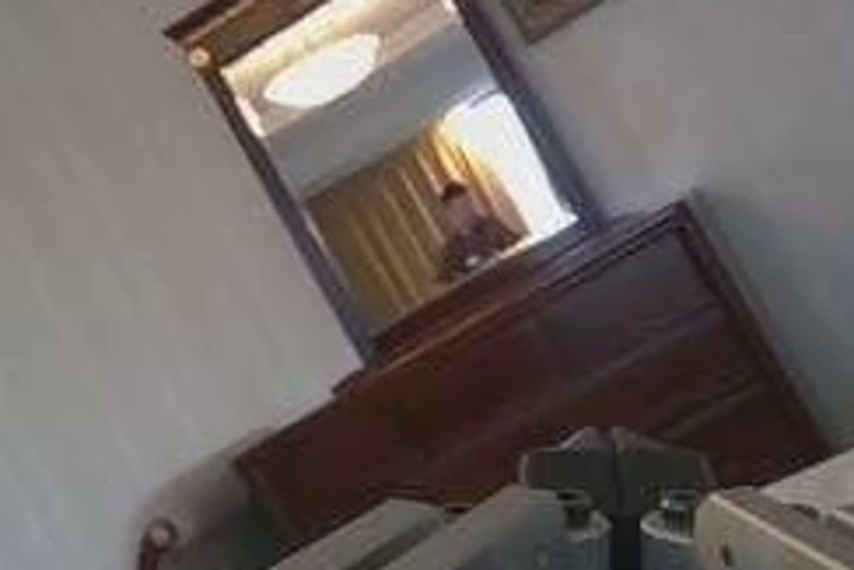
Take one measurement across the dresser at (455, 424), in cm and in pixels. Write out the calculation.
True size ≈ 115.7 cm
Endpoints: (254, 487), (759, 330)
Apparent size = √((759 − 254)² + (487 − 330)²) = 529 px
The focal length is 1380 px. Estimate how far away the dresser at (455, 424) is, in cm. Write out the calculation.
Distance = focal length × true size / apparent size = 1380 × 115.7 / 529 = 301.8 cm
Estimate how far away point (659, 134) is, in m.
3.319
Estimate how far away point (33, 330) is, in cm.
359.9
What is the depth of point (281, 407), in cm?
348.7
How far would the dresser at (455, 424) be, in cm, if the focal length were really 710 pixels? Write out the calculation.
Distance = focal length × true size / apparent size = 710 × 115.7 / 529 = 155.3 cm
